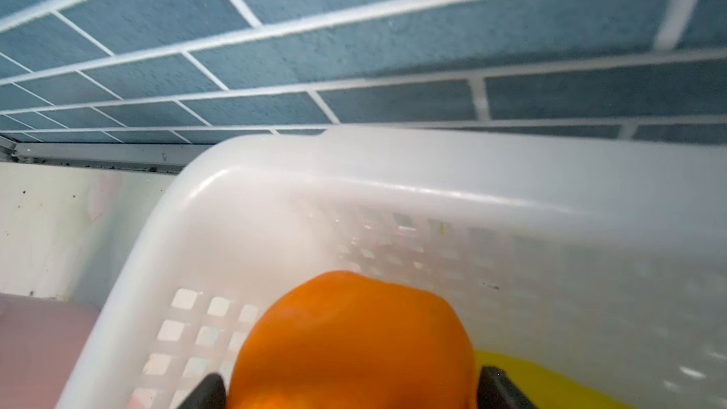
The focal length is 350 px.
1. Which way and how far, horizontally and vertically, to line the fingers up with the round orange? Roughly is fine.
0.00 m to the right; 0.01 m up.
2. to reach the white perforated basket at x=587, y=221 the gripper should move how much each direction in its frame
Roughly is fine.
0.05 m to the right; 0.05 m up; 0.00 m back.
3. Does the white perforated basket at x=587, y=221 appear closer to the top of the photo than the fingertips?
Yes.
